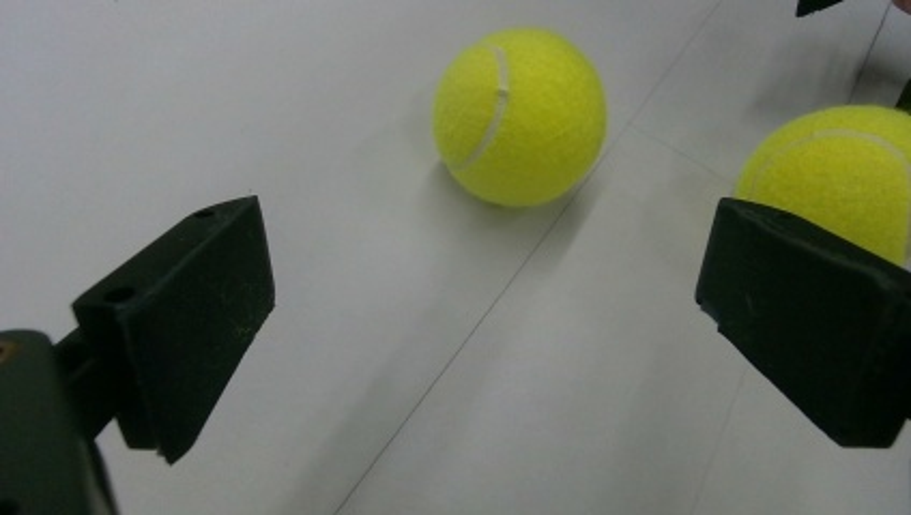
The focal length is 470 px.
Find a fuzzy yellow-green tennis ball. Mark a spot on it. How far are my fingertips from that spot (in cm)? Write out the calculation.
Where the fingertips would meet: pixel (476, 237), depth ~ 10.8 cm
Fuzzy yellow-green tennis ball: pixel (521, 110), depth ~ 15.1 cm
Ahead = object depth - fingertip depth = 15.1 - 10.8 = 4.3 cm
Right of the fingertips ~ 1.6 cm
Down from the fingertips ~ -4.3 cm
Straight-line distance = sqrt(ahead**2 + right**2 + down**2) = sqrt(4.3**2 + 1.6**2 + (-4.3)**2) = 6.3 cm
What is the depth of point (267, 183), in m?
0.192
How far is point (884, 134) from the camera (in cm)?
15.5
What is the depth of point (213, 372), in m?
0.075
